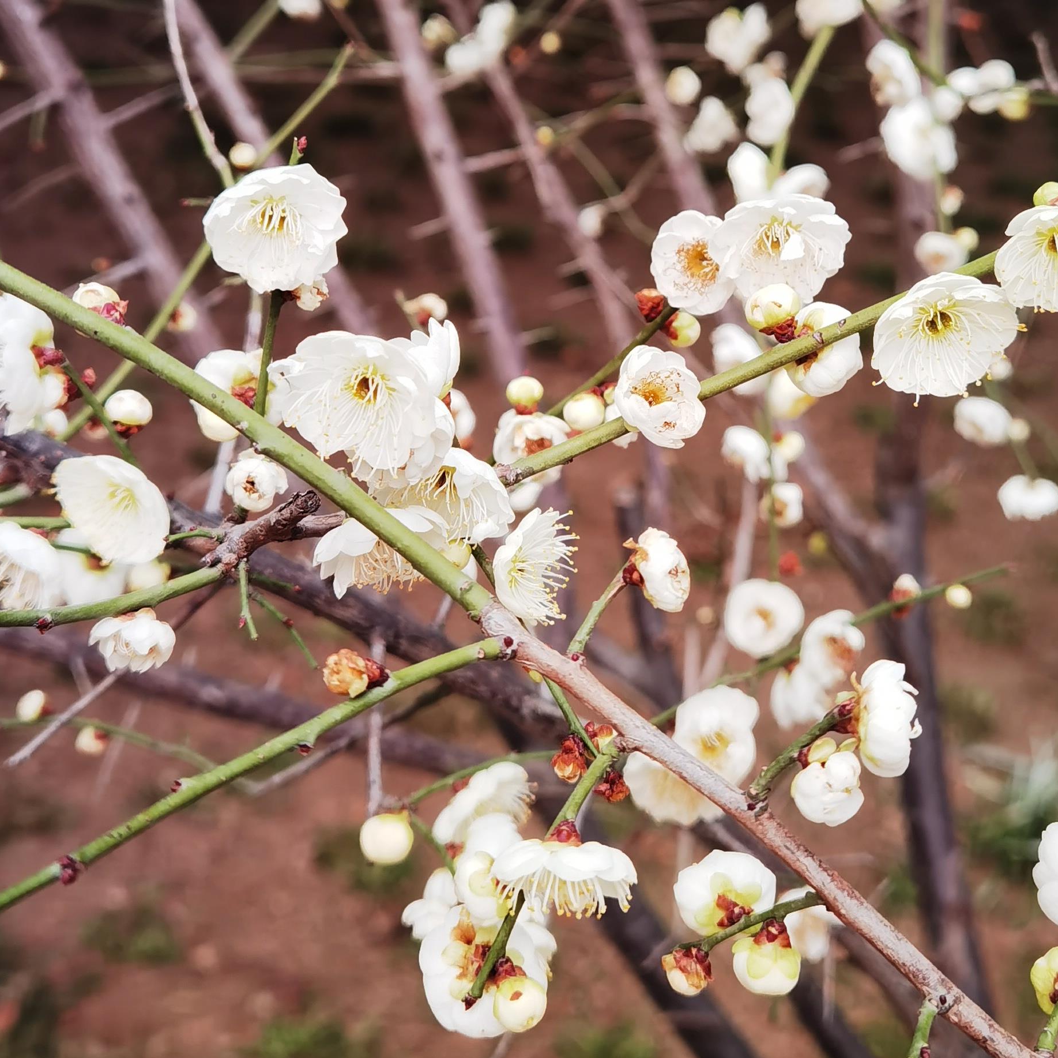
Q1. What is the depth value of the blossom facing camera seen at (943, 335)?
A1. approximately 23.0 centimetres

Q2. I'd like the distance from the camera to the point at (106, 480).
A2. approximately 20.5 centimetres

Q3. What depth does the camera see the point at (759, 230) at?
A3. approximately 23.5 centimetres

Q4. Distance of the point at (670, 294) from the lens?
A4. approximately 23.1 centimetres

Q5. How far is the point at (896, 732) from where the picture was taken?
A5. approximately 21.5 centimetres

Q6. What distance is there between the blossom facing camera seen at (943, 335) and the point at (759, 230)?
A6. approximately 3.6 centimetres

